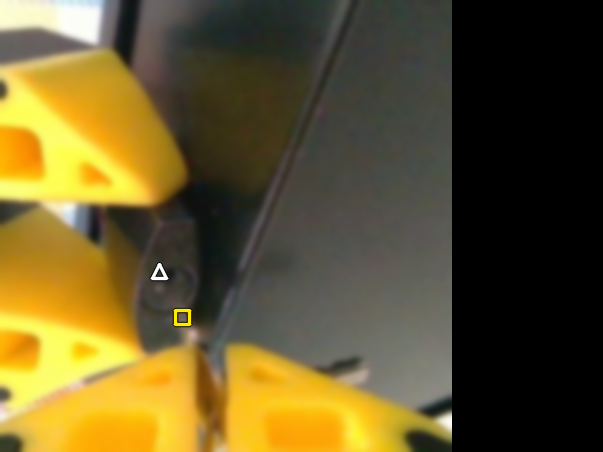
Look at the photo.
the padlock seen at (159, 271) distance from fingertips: 0.024 metres
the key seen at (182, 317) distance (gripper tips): 0.018 metres
